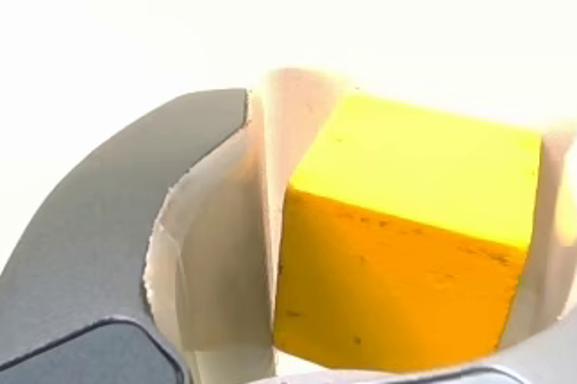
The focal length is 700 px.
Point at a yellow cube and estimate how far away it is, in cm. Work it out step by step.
Location: (409, 200)
Opposite edges: (284, 217), (522, 268)
Apparent span = √((522 - 284)² + (268 - 217)²) = 243 px
True span ≈ 4.0 cm
Depth = focal length · true span / apparent span = 700 · 4.0 / 243 = 11.5 cm
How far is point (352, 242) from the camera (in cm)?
11.9
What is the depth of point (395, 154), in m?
0.13
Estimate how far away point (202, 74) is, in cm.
16.2
